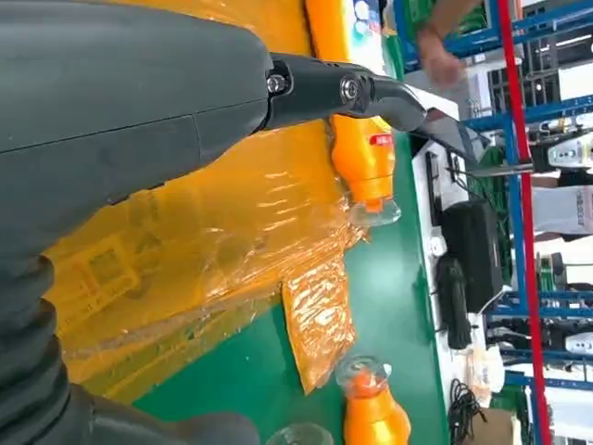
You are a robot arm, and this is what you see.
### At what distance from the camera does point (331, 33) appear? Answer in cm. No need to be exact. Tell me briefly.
In this image, the depth of point (331, 33) is roughly 40 centimetres.

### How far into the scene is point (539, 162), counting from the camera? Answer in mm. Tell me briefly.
The estimated depth of point (539, 162) from the camera is 2860 millimetres.

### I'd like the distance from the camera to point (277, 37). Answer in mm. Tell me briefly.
Point (277, 37) has a depth from the camera of 390 millimetres.

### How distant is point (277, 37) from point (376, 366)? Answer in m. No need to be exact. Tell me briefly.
The distance from point (376, 366) to point (277, 37) is 0.36 metres.

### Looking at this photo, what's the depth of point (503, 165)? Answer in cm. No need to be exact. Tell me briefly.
In camera coordinates, point (503, 165) has a depth of 196 centimetres.

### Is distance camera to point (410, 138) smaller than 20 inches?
no

